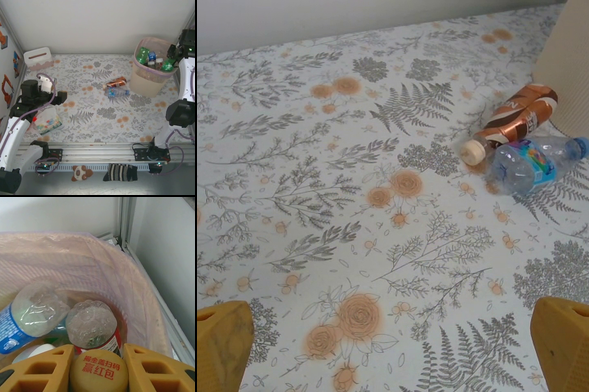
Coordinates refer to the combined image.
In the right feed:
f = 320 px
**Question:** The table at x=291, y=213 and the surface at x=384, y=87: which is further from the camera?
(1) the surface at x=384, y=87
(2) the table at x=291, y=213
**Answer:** 1

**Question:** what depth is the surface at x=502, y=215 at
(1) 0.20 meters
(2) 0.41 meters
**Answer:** 2

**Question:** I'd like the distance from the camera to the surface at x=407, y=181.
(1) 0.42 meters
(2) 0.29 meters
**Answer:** 1

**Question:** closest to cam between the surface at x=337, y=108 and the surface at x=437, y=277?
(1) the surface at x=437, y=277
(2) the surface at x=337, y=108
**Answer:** 1

